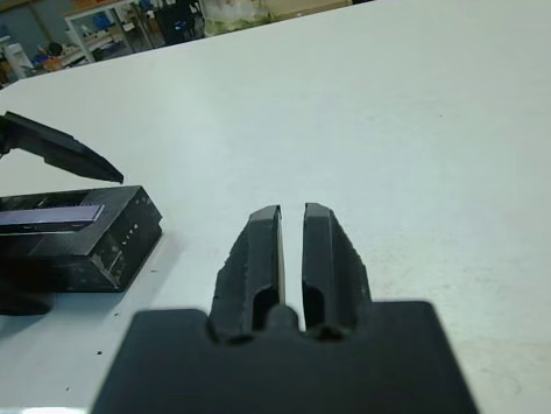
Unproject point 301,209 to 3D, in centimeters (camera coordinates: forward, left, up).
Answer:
(20.0, -1.5, -0.1)

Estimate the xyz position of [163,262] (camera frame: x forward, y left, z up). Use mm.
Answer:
(195, 63, -32)

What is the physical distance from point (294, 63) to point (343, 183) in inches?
10.29

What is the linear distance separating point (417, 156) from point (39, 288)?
0.767 feet

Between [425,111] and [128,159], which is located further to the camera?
[128,159]

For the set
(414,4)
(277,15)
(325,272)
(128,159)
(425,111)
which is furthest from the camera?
(277,15)

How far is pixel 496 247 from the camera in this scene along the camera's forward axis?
0.145 metres

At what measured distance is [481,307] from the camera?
0.126 m

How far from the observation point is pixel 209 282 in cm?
17.4

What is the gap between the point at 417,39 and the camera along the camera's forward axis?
1.231 ft

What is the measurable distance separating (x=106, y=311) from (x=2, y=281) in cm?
7.3

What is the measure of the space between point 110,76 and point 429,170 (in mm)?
589

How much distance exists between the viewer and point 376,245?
0.536ft

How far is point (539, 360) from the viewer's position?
106 millimetres

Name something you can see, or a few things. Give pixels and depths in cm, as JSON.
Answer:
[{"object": "box", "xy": [82, 250], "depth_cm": 17.1}]

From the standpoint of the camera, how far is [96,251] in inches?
6.75

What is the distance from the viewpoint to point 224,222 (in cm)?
21.1

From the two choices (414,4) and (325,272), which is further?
(414,4)
